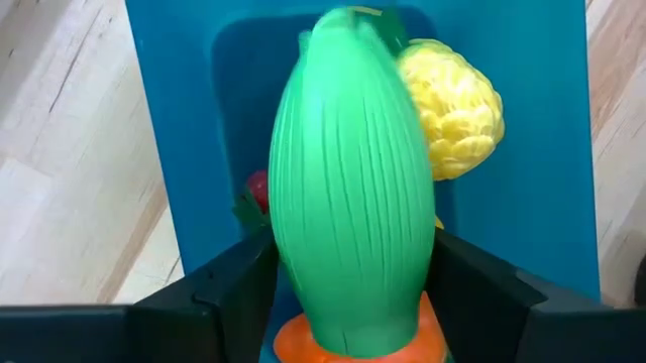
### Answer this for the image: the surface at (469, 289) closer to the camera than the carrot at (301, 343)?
Yes.

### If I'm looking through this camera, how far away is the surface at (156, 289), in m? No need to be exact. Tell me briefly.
The distance between the lens and the surface at (156, 289) is 0.15 metres.

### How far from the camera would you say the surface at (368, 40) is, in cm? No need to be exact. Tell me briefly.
The surface at (368, 40) is at a depth of 8 centimetres.

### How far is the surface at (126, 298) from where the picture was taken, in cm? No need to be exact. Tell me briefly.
The surface at (126, 298) has a depth from the camera of 14 centimetres.

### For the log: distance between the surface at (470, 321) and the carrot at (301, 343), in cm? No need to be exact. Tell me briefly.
From the surface at (470, 321) to the carrot at (301, 343) it is 7 centimetres.

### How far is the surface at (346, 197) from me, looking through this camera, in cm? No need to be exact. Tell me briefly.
The surface at (346, 197) sits 8 centimetres from the camera.

